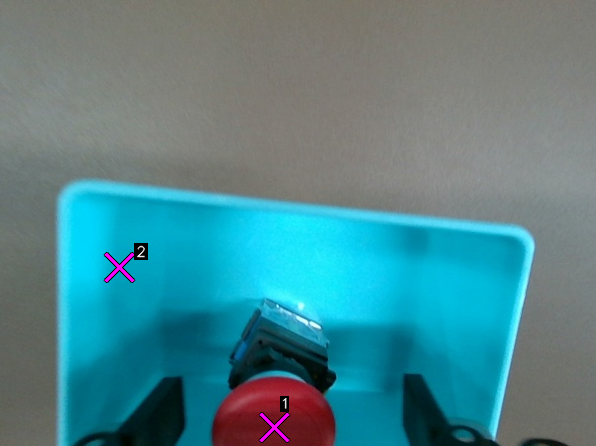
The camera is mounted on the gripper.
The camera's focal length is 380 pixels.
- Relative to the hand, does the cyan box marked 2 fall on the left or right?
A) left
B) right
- A) left
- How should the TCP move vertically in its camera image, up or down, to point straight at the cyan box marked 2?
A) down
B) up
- B) up
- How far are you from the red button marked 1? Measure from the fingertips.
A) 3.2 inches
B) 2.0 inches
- B) 2.0 inches
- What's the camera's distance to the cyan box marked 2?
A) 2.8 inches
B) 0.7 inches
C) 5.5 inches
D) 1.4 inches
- C) 5.5 inches
